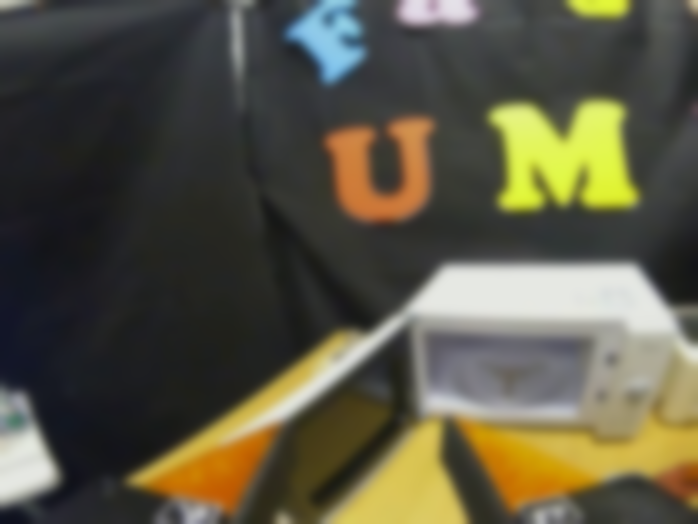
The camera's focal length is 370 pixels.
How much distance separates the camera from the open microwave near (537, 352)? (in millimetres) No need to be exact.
Looks like 628 millimeters.
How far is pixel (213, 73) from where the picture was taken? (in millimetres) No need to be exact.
Roughly 900 millimeters.
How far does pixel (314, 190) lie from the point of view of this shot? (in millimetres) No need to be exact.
Depth: 987 millimeters.
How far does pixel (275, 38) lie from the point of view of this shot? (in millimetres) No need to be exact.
The camera is 926 millimeters from pixel (275, 38).
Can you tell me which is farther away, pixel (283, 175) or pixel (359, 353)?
Looks like pixel (283, 175).
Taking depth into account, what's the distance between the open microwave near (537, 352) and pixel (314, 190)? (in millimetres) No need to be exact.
Somewhere around 738 millimeters.
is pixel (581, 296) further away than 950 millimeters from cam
no
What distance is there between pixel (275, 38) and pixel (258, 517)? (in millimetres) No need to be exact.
Roughly 1258 millimeters.
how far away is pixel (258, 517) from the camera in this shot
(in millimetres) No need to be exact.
That's 80 millimeters.
